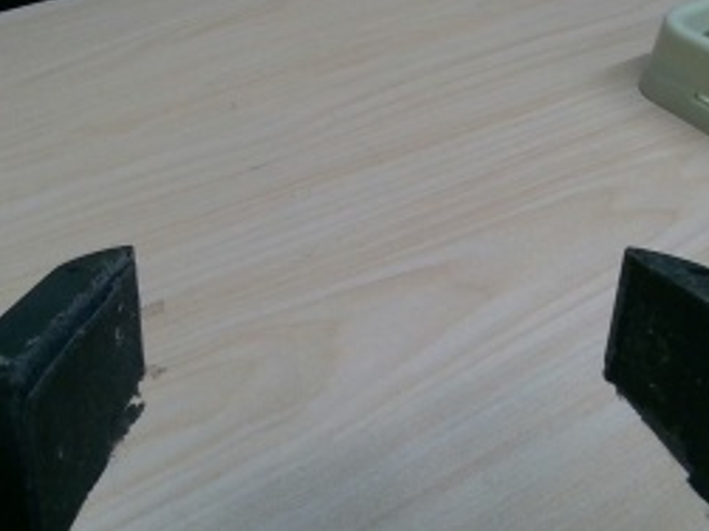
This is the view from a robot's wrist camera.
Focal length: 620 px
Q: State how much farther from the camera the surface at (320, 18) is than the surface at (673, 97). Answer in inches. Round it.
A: approximately 3 in
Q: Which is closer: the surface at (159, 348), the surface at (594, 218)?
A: the surface at (159, 348)
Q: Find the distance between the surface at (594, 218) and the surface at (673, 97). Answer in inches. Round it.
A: approximately 3 in
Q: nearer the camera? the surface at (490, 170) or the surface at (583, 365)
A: the surface at (583, 365)
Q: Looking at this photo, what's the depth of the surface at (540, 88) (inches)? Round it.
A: approximately 12 in
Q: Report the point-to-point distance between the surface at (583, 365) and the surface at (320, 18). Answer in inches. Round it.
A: approximately 10 in
